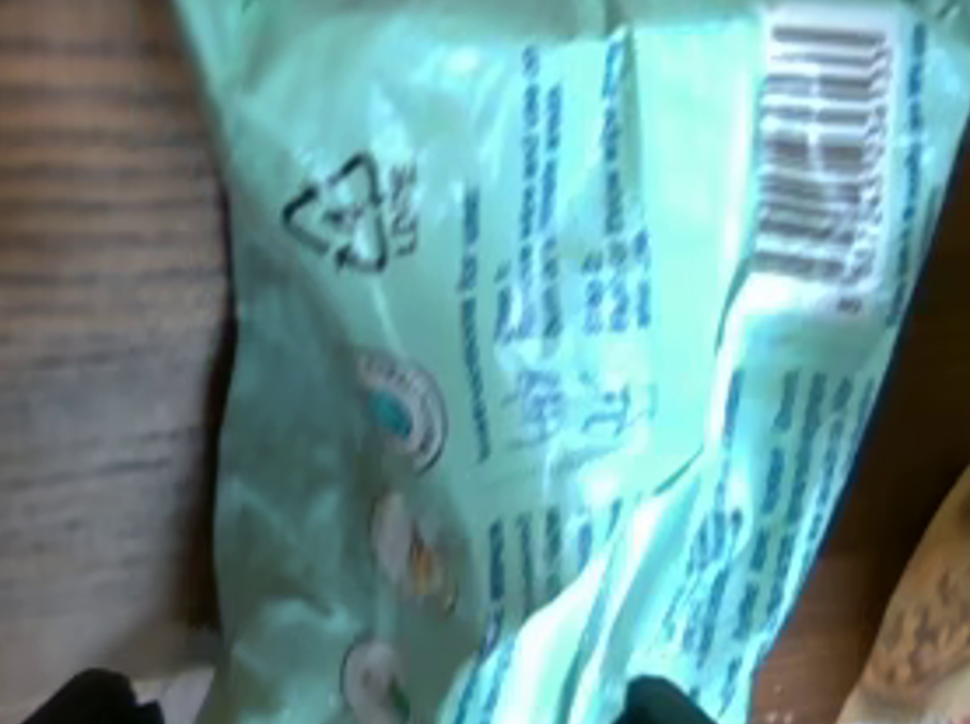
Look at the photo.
Determine the length of the black barcode at (831, 47). [millimetres]

25 mm

What's the depth of the pale green packet in this frame, in millimetres?

93 mm

